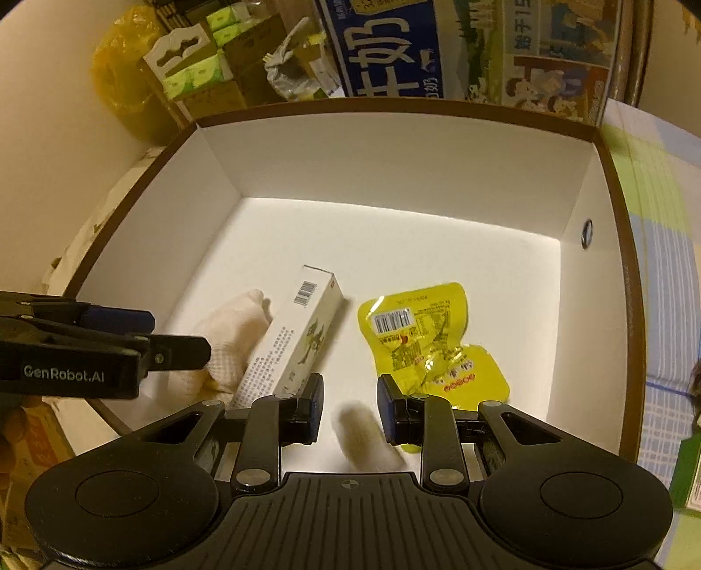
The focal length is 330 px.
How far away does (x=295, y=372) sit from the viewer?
215 mm

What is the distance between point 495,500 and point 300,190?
1.027ft

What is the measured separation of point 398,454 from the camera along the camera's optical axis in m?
0.19

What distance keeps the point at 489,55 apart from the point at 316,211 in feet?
0.74

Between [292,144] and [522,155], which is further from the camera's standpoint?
[292,144]

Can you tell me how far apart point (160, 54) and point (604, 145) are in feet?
4.58

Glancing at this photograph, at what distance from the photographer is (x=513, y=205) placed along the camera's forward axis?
236 mm

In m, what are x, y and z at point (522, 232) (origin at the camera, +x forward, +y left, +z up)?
(0.254, -0.148, 0.046)

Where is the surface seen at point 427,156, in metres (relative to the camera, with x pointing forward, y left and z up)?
(0.230, -0.057, 0.097)

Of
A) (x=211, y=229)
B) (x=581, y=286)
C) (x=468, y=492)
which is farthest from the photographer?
(x=211, y=229)

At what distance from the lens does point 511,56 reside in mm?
217

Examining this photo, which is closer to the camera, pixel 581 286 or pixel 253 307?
pixel 581 286

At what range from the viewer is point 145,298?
0.26 metres

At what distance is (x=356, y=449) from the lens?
0.655 feet

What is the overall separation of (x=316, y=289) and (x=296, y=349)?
4.3 centimetres

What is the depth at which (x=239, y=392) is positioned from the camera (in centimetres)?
19.7

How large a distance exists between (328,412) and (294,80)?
1.02m

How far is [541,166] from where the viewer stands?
0.632 feet

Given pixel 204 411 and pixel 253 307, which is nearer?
pixel 204 411

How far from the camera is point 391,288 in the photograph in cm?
25.8

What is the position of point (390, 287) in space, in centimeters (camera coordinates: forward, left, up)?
(25.8, -3.1, -0.2)

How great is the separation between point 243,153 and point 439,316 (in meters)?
0.23

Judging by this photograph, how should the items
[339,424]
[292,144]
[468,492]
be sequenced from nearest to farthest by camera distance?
[468,492] < [339,424] < [292,144]
